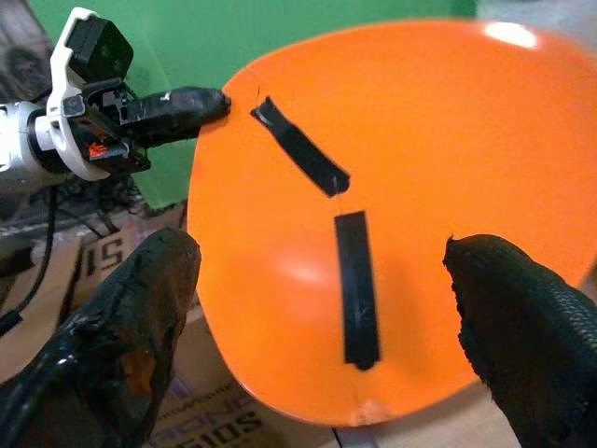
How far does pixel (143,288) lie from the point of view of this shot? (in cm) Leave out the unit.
7.3

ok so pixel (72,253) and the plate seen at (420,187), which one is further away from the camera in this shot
pixel (72,253)

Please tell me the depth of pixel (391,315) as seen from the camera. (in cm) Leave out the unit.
18.1

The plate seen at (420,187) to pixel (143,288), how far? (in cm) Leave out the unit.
16.8

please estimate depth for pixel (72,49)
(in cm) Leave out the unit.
26.0

